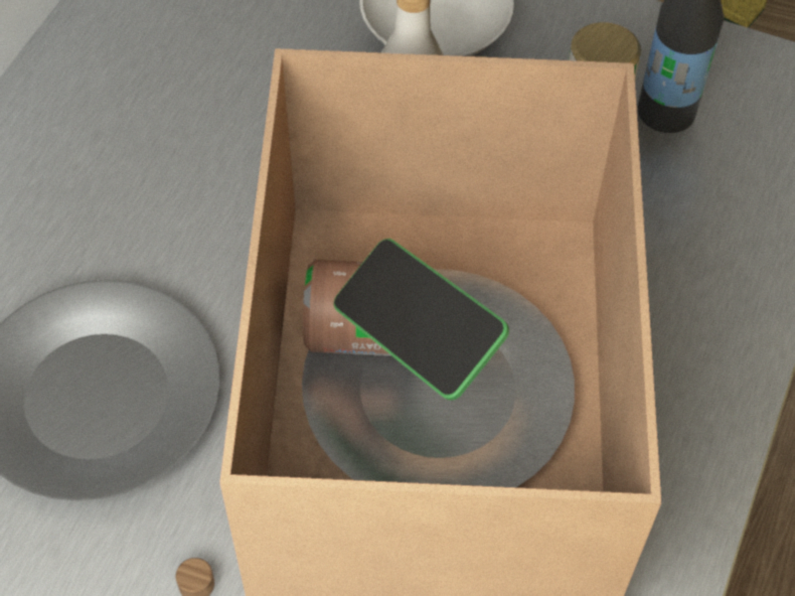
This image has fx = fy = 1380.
The phone at [421, 318] to the plate at [101, 388], how far?
[A] 48 centimetres
[B] 20 centimetres
[C] 31 centimetres

C

What is the distance between the cylinder at [195, 577] and the spot at [621, 461], measured point to point?
[A] 35 centimetres
[B] 18 centimetres

A

The phone at [421, 318] — depth?
[A] 60 centimetres
[B] 32 centimetres
[C] 111 centimetres
[D] 17 centimetres

C

Which is closer to where the photo was taken from, the spot at [567, 219] or the spot at [207, 585]?
[A] the spot at [567, 219]
[B] the spot at [207, 585]

B

Tell me how far into the scene the cylinder at [195, 577] sits, measured from the camera.
[A] 52 centimetres
[B] 111 centimetres

B

How far into the scene is the spot at [400, 144], counting from the camera?
[A] 15 centimetres
[B] 62 centimetres
[C] 125 centimetres
[D] 31 centimetres

C

